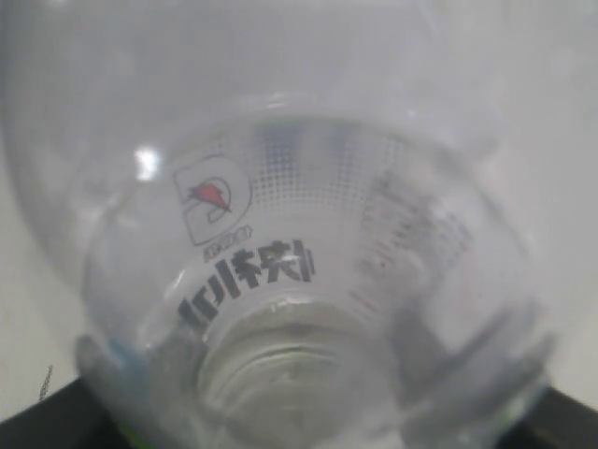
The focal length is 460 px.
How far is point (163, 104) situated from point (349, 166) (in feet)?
0.410

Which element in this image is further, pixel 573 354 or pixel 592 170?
pixel 592 170

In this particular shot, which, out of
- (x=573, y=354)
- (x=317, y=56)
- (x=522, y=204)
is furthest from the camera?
(x=317, y=56)

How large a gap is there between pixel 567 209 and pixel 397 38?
165 mm

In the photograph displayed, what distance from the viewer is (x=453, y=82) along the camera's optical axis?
0.317m

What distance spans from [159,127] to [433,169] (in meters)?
0.168

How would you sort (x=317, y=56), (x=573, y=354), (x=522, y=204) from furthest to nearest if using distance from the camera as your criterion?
(x=317, y=56) → (x=522, y=204) → (x=573, y=354)

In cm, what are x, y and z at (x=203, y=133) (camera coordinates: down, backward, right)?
(-4.6, -28.2, -5.8)

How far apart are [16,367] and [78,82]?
7.15 inches

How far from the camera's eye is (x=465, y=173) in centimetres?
27.6

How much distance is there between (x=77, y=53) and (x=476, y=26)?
0.289 metres

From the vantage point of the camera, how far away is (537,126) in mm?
300

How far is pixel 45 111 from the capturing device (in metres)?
0.287

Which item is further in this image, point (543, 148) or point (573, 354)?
point (543, 148)

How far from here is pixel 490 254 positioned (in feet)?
0.813

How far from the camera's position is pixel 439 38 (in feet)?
1.119

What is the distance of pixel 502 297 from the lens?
0.771 feet

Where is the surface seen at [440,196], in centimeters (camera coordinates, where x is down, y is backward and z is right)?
(-0.6, -26.6, 8.2)

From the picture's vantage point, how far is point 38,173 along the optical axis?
0.262 m

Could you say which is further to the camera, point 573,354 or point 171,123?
point 171,123

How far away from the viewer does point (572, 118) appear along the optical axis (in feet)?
1.004

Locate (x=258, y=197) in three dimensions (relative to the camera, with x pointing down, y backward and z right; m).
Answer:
(-0.006, -0.260, -0.022)

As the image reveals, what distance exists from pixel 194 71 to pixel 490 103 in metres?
0.199
